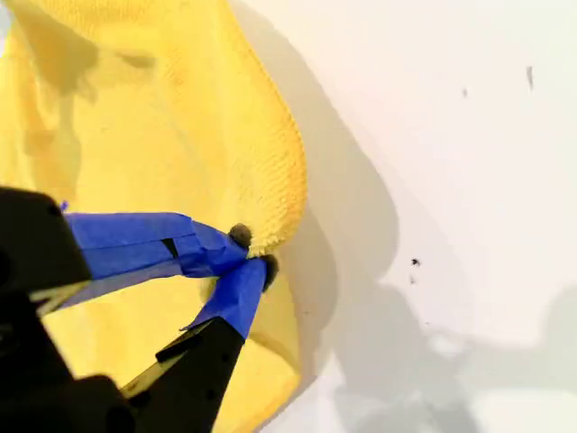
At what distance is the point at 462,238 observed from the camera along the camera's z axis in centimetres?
16.4

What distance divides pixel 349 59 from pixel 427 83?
1.39 inches

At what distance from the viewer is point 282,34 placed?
189 millimetres

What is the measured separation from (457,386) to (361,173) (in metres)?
0.099

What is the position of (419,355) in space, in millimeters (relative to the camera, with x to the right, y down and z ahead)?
(56, 61, 179)

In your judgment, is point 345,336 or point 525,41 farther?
point 345,336

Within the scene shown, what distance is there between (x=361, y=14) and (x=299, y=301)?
133 mm

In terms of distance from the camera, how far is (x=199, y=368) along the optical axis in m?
0.088

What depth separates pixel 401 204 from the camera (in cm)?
17.3

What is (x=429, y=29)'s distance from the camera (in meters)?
0.160

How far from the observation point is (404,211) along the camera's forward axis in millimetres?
173

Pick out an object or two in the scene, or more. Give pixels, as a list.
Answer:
- towel (136, 108)

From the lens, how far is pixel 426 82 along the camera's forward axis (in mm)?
163

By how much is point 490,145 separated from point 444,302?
2.59 inches

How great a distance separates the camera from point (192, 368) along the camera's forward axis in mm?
86

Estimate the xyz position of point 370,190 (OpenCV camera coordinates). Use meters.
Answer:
(0.035, -0.011, 0.178)
